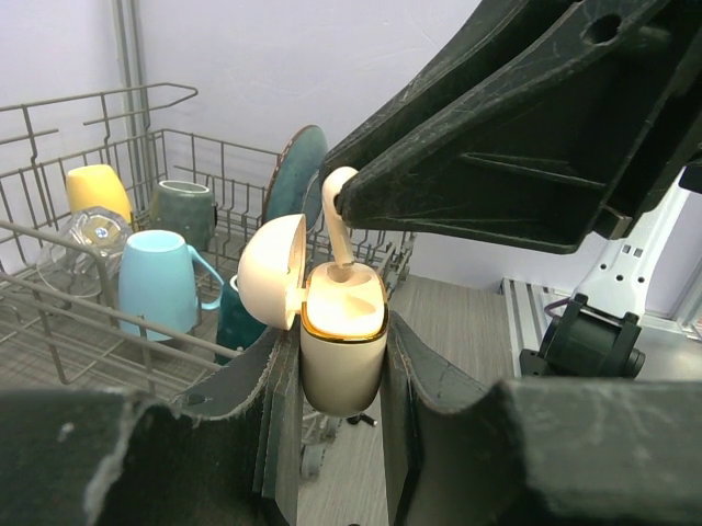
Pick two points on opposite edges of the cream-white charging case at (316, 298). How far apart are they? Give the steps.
Physical size ≈ 5.4 cm
Opposite edges: (265, 223), (377, 388)
Size in pixels = √((377 - 265)² + (388 - 223)²) = 199 px
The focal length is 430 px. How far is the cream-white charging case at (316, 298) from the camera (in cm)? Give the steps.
Distance = focal length × physical size / size in pixels = 430 × 5.4 / 199 = 11.7 cm
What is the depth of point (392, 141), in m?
0.130
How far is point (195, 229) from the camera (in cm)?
61.8
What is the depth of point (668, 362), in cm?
61.6
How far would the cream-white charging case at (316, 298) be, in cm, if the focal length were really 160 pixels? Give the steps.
Distance = focal length × physical size / size in pixels = 160 × 5.4 / 199 = 4.3 cm
